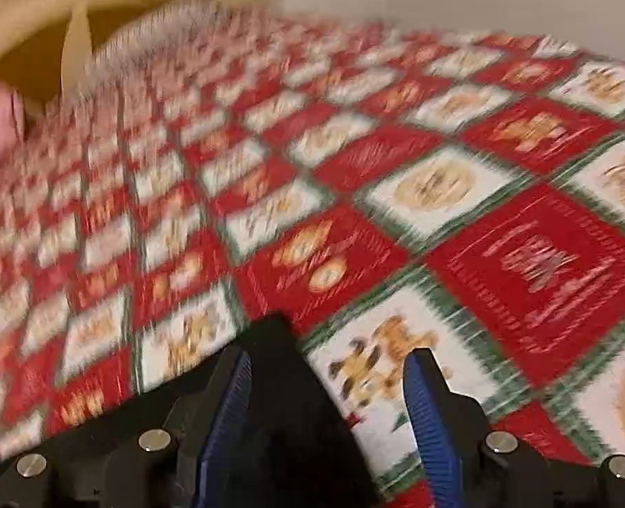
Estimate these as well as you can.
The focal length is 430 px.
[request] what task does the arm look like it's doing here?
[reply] It seems to be handling a black item, maybe cloth, on a bed.
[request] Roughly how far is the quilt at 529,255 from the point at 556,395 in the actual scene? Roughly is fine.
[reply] Roughly 85 millimeters
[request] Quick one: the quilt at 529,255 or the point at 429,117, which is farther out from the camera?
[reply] The point at 429,117
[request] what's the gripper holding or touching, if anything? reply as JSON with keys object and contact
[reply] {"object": "black item, possibly cloth", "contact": "between the fingers, grip unclear"}
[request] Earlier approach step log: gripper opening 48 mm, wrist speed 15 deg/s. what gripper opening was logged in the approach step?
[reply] 48 mm
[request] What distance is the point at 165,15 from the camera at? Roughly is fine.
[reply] Roughly 1375 millimeters
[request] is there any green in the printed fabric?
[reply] Yes, green borders
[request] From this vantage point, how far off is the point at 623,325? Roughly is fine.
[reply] Roughly 161 millimeters
